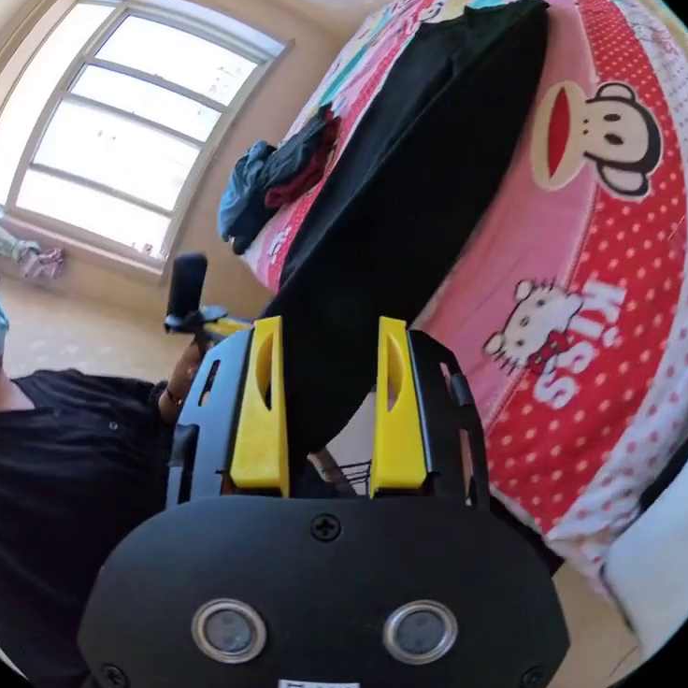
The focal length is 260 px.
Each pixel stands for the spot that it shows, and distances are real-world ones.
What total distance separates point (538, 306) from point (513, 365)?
0.165 ft

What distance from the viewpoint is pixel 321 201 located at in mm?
458

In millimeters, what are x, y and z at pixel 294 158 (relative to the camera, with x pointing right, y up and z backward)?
(-112, 442, -520)

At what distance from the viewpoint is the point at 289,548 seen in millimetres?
43

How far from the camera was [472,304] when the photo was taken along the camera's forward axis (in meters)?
0.216

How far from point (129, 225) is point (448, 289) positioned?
5.634 ft

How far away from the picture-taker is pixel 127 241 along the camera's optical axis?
1.129 m

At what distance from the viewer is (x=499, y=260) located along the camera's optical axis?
0.663 ft

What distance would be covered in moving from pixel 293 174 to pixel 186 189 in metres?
1.129

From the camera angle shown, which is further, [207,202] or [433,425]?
[207,202]

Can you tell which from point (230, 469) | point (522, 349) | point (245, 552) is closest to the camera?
point (245, 552)

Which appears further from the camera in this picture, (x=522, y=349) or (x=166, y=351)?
(x=166, y=351)

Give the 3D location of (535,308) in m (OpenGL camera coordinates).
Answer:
(0.151, 0.026, -0.175)

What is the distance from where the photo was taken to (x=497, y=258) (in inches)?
8.01

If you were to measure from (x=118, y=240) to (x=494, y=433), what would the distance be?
5.993 ft

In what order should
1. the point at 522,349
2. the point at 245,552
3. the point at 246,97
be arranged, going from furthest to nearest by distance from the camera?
the point at 246,97
the point at 522,349
the point at 245,552

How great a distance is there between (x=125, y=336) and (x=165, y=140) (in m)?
1.140

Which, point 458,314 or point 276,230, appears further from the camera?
point 276,230

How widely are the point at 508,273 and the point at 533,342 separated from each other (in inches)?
2.50

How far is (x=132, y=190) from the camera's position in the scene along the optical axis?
3.338 feet

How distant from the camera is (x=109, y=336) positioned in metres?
0.952

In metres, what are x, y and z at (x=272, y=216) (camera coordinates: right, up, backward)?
(-0.207, 0.372, -0.688)

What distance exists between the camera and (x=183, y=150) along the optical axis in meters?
1.069
